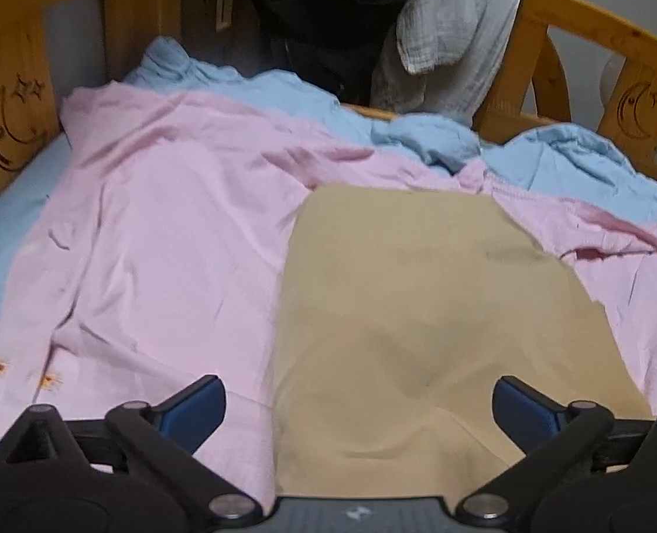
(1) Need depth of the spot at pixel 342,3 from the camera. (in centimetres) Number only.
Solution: 68.9
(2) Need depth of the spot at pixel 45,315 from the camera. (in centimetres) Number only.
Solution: 25.3
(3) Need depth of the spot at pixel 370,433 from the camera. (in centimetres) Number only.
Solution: 16.7
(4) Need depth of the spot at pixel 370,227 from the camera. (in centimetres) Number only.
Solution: 25.1
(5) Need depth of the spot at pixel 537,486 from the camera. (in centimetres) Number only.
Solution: 6.0
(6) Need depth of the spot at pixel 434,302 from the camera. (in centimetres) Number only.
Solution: 21.7
